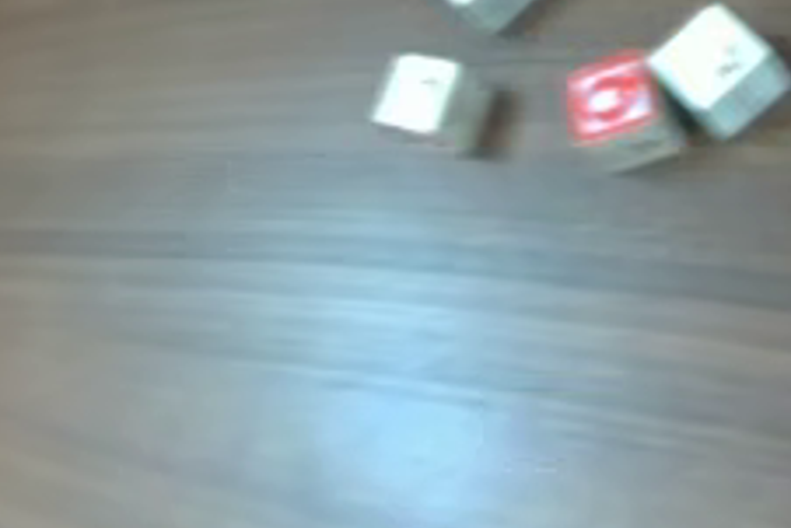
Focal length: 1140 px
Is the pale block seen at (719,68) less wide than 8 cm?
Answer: yes
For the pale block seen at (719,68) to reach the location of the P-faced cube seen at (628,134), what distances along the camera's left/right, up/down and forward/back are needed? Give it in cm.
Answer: left: 2.8, down: 2.3, forward: 1.5
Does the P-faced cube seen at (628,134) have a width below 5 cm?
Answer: yes
